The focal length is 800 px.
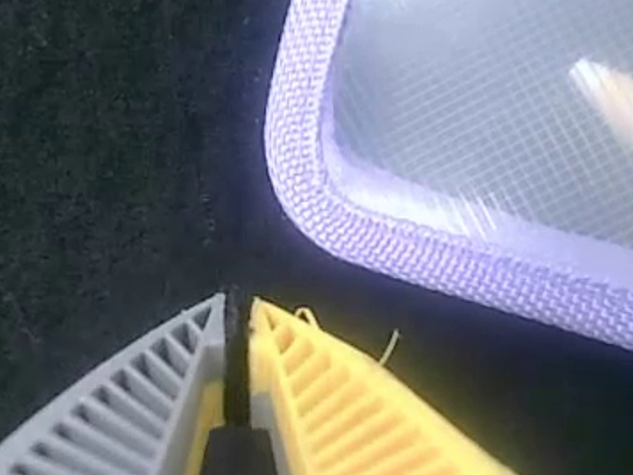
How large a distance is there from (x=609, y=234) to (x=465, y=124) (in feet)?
0.10

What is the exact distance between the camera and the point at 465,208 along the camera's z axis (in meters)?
0.15

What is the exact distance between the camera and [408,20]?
0.15m

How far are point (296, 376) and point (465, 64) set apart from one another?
0.07m

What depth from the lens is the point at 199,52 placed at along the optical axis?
0.501 ft

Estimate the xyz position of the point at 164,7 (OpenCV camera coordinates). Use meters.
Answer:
(-0.030, -0.045, 0.154)

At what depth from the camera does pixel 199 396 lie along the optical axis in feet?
0.38

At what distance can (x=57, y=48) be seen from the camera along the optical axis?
6.11 inches

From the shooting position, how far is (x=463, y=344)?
0.14 m

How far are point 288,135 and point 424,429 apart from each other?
0.218ft

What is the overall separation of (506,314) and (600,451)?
0.090ft

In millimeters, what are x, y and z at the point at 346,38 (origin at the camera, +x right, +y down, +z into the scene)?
(6, -38, 152)

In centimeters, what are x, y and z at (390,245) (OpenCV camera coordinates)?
(1.3, 0.1, 14.5)

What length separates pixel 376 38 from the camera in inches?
5.95

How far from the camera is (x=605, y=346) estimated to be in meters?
0.14

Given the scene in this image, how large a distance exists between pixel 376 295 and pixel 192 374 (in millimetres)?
44

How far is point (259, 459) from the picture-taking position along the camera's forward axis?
0.14m

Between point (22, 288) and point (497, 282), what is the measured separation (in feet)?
0.28
